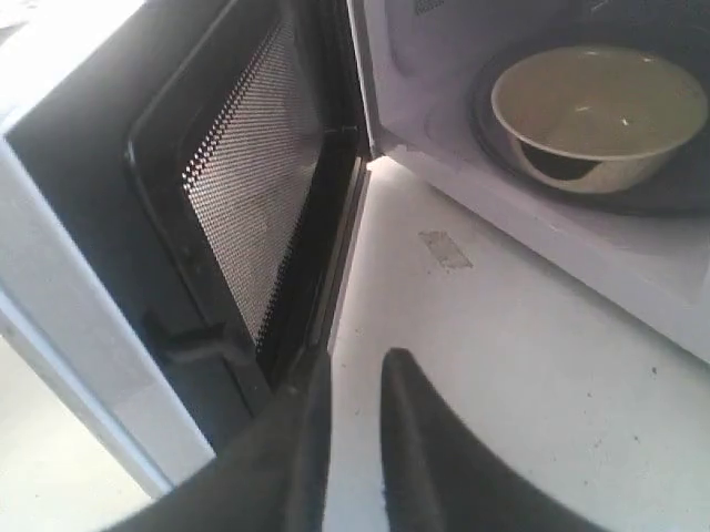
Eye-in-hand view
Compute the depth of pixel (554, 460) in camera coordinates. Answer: Estimated at 292 millimetres.
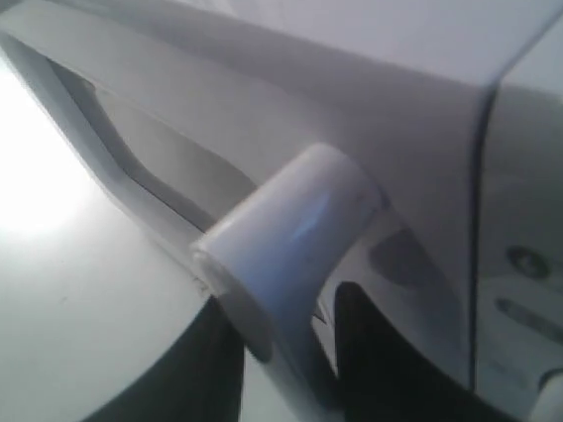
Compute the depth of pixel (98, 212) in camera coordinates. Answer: Estimated at 438 millimetres.
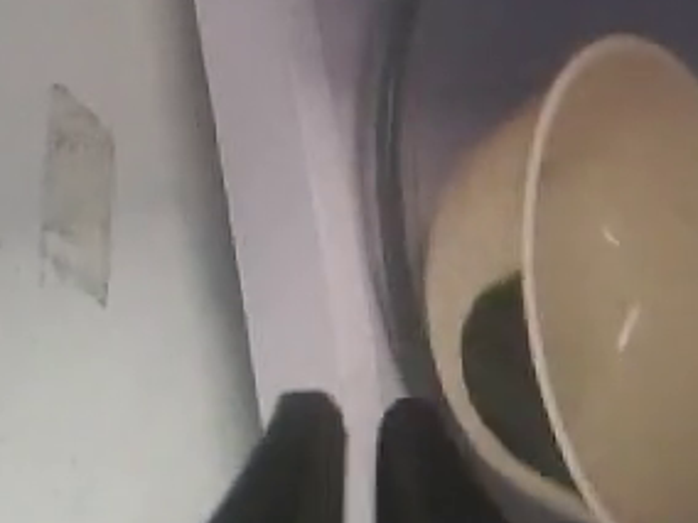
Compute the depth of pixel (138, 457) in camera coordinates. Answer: Estimated at 294 millimetres.
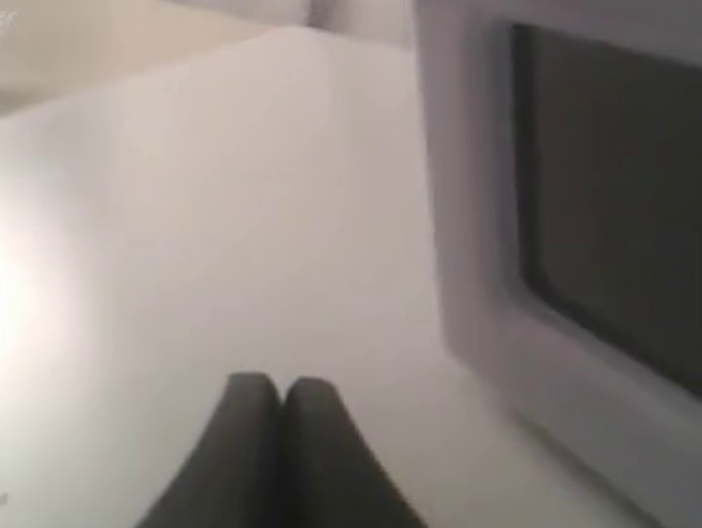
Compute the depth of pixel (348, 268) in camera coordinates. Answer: Estimated at 642 millimetres.
